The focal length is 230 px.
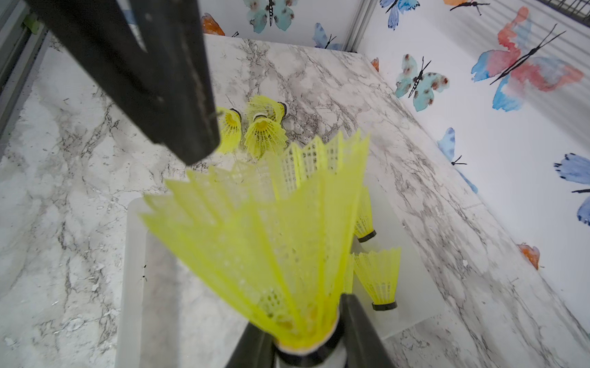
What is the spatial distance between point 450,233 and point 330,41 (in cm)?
59.5

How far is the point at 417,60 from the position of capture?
528mm

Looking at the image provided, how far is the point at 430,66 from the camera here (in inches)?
19.69

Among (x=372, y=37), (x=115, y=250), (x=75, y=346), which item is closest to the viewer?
(x=75, y=346)

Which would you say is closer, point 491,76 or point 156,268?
point 156,268

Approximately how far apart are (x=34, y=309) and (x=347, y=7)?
31.11 inches

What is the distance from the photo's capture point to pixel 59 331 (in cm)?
20.1

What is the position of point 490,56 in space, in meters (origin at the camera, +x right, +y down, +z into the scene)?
(0.355, -0.215, 0.400)

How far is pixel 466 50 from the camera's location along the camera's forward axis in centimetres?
43.4

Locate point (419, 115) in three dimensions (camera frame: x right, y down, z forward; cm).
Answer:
(29.9, -15.3, 53.9)

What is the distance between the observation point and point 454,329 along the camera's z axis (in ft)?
0.927

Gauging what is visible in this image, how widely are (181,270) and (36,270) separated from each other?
4.75 inches

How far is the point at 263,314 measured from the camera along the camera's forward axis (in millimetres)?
67

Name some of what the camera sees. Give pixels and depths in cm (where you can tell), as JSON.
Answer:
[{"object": "neon yellow shuttlecock", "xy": [274, 241]}, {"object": "frosted storage box", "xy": [171, 295], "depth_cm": 23.1}]

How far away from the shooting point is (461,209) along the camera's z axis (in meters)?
0.409

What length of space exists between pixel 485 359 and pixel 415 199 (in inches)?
8.35

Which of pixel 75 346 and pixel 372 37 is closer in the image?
pixel 75 346

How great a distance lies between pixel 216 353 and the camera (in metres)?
0.215
